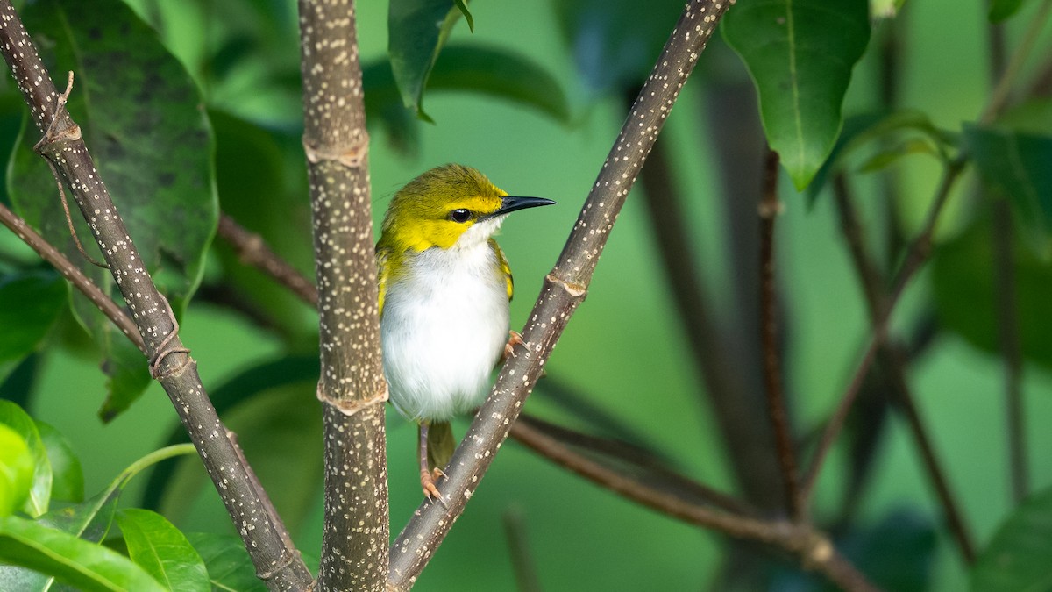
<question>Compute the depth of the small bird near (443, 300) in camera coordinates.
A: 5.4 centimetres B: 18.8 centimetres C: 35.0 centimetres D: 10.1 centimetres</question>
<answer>C</answer>
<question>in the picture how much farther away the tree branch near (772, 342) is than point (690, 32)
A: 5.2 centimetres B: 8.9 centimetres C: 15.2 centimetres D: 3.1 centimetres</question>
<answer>B</answer>
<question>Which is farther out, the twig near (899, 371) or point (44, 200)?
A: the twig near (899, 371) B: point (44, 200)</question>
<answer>A</answer>
